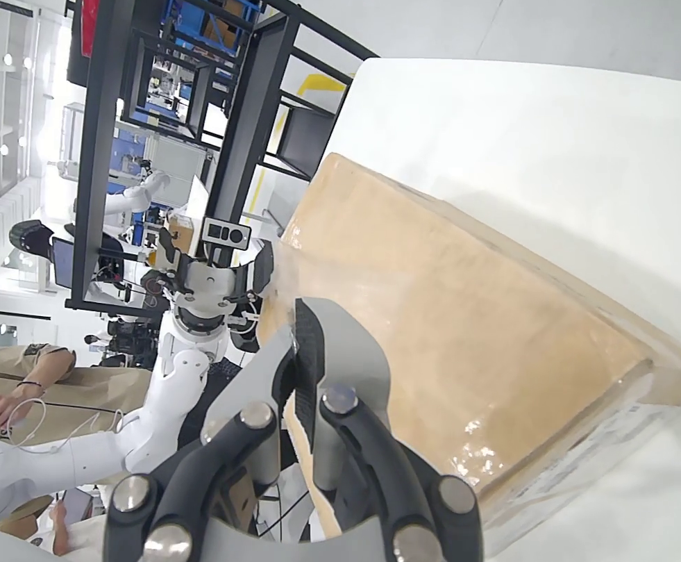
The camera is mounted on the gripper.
Prompt: camera to pixel (268, 312) distance pls
Give it in mm. Just the number.
Response: 371

Prompt: Report the depth value at pixel (492, 213). Give it in mm. Just the number.
Response: 362

Prompt: Estimate the camera's range to pixel (354, 167). Give it in mm. Just the number.
Response: 298

